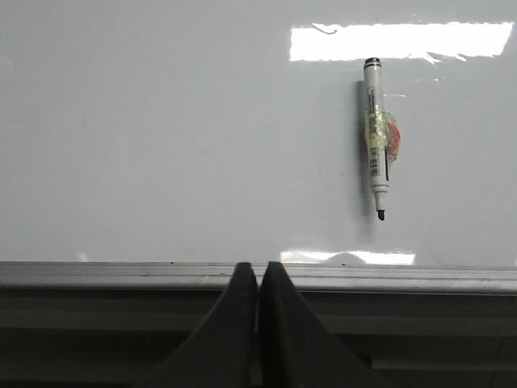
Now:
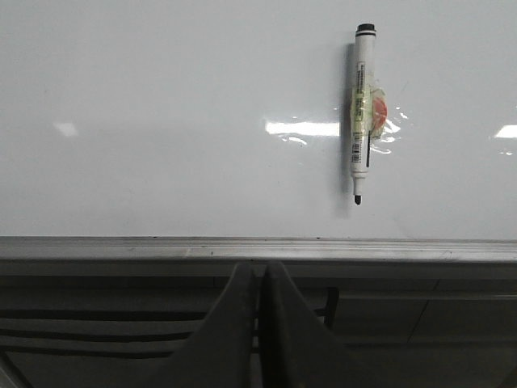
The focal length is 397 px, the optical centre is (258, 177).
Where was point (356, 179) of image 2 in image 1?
[377, 193]
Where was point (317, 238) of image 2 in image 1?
[343, 265]
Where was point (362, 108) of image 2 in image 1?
[376, 125]
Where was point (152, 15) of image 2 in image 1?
[183, 62]
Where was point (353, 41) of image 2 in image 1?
[362, 77]
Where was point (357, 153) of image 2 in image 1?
[375, 167]
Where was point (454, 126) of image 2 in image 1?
[468, 151]
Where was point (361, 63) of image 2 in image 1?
[371, 88]
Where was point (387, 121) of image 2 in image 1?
[401, 146]
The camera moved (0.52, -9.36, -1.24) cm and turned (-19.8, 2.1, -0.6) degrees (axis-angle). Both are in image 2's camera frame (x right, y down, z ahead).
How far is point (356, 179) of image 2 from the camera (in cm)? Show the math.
Match in image 1: (377, 193)
Lens distortion: small
With the camera's turn undone = (377, 193) rotated by (19.8, -2.1, 0.6) degrees = (367, 54)
Shift in y = 54 - 179 = -125 px
Pixels from centre = 54 - 177 = -123 px
Depth = (focal length × move down - pixels from centre × move ahead) / shift = (397 × (-9.36) - (-123) × (-1.24)) / (-125) = (-3715.92 - 152.52) / (-125) = -3868.44 / (-125) = 30.9 cm
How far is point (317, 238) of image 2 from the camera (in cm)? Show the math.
Match in image 1: (343, 265)
Lens distortion: small
With the camera's turn undone = (343, 265) rotated by (19.8, -2.1, 0.6) degrees = (326, 127)
Shift in y = 127 - 238 = -111 px
Pixels from centre = 127 - 177 = -50 px
Depth = (focal length × move down - pixels from centre × move ahead) / shift = (397 × (-9.36) - (-50) × (-1.24)) / (-111) = (-3715.92 - 62) / (-111) = -3777.92 / (-111) = 34.0 cm
